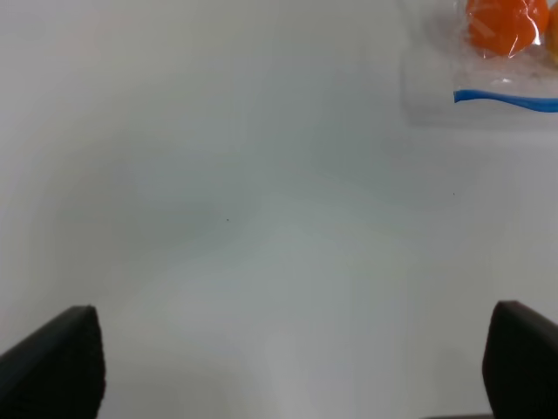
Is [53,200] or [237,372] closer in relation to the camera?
[237,372]

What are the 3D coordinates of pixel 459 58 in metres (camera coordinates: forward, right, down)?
(0.541, 0.179, -0.157)

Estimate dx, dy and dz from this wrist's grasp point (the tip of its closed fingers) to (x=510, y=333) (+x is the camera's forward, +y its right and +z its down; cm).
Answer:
(-0.8, 4.6, -0.4)

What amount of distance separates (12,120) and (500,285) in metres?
0.45

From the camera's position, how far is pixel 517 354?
113 mm

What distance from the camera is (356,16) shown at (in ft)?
1.91

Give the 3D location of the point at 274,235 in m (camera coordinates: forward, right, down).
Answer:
(0.447, -0.008, 0.019)

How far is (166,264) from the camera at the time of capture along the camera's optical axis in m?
0.43

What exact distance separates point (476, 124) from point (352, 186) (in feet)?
0.47

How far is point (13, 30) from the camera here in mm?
544

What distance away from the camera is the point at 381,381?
38.5cm

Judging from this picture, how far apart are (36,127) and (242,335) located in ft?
0.90

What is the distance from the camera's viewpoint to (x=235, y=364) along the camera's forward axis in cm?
38.7

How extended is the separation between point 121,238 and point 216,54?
220mm

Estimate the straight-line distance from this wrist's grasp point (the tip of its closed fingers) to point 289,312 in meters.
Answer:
0.29

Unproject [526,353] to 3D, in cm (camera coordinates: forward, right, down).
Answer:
(11.0, 5.0, 2.9)

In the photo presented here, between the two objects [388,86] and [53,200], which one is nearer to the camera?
[53,200]

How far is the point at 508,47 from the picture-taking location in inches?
20.38

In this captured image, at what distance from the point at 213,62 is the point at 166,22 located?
7.6cm

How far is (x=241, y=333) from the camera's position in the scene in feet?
1.31

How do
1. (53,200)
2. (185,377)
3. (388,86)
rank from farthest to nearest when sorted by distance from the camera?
(388,86) → (53,200) → (185,377)

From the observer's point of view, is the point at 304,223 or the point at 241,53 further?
the point at 241,53

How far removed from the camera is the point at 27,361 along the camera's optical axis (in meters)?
0.09

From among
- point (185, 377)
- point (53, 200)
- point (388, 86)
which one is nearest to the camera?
point (185, 377)

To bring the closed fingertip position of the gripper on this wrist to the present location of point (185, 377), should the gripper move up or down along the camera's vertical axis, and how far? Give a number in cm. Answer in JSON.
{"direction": "down", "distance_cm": 8.8}

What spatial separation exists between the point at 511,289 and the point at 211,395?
0.25m

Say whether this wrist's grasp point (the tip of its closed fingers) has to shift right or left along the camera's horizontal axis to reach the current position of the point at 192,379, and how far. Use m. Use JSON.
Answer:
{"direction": "left", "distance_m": 0.069}
